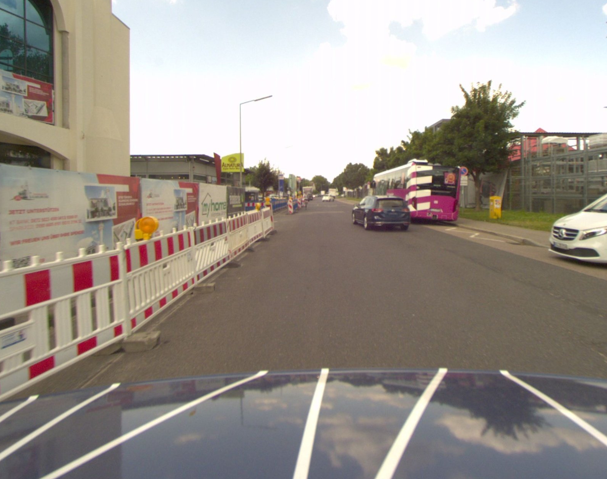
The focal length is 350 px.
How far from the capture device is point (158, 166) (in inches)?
1204

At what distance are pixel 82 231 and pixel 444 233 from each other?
1263 cm

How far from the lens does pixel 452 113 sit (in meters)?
24.3

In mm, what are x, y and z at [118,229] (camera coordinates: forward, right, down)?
(6919, -3503, -228)

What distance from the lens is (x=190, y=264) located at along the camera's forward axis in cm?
594

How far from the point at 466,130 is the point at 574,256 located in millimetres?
18974

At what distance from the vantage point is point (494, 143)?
24.9 m

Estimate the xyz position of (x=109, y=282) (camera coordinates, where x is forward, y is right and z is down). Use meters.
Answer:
(3.65, -1.89, 0.40)

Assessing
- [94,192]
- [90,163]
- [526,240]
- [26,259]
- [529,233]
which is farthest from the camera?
[90,163]

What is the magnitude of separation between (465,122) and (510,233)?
43.1 feet

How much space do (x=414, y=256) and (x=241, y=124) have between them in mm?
19871

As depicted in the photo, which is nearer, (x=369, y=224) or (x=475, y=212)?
(x=369, y=224)

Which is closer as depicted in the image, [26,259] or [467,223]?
[26,259]

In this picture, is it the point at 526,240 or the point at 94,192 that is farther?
the point at 526,240

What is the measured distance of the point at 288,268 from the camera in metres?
8.15

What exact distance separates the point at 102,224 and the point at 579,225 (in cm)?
983

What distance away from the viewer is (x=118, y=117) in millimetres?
19390

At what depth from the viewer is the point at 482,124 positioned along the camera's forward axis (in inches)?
868

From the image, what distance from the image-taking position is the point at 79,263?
19.2ft

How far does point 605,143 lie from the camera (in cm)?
1700

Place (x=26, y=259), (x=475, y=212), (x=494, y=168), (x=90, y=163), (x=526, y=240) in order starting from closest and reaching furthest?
1. (x=26, y=259)
2. (x=526, y=240)
3. (x=90, y=163)
4. (x=494, y=168)
5. (x=475, y=212)

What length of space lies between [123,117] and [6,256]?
1897cm

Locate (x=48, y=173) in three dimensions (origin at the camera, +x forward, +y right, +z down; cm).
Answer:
(1775, -1248, -333)
